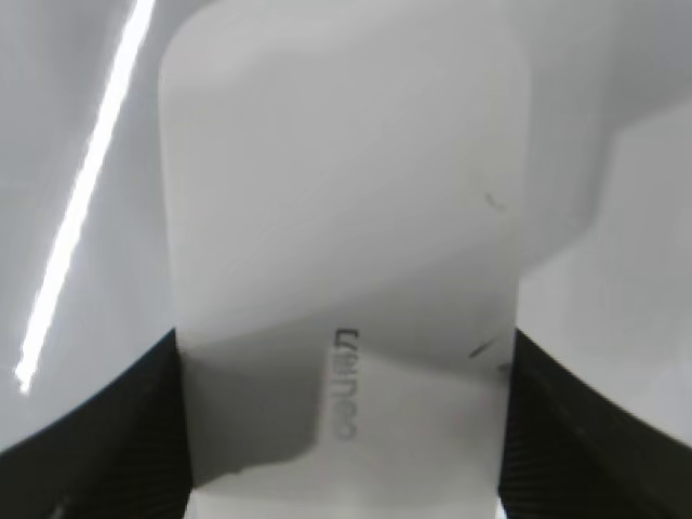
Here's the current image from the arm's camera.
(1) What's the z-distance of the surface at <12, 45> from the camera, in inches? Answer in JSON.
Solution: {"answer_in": 8}
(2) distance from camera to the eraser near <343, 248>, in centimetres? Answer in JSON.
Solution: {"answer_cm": 9}
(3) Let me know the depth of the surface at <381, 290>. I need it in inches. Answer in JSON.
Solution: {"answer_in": 4}
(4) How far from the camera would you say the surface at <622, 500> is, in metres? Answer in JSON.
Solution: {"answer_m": 0.06}
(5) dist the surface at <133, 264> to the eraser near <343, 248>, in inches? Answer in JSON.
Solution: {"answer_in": 6}
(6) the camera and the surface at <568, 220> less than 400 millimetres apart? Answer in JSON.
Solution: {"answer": true}
